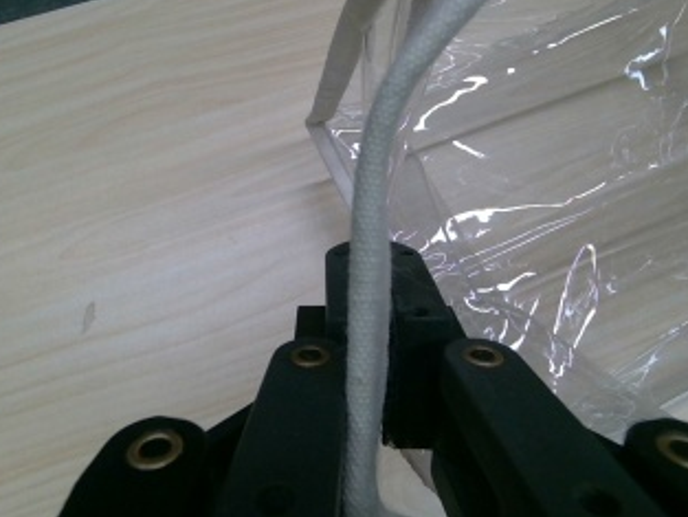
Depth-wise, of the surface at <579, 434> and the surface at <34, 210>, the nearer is the surface at <579, 434>.
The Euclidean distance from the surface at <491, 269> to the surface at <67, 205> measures 24 cm.
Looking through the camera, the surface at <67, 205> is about 27 cm away.
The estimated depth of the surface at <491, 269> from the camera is 26 cm.
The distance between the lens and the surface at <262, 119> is 29 cm.
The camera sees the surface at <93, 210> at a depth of 27 cm.
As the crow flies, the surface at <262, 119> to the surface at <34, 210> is 14 cm.
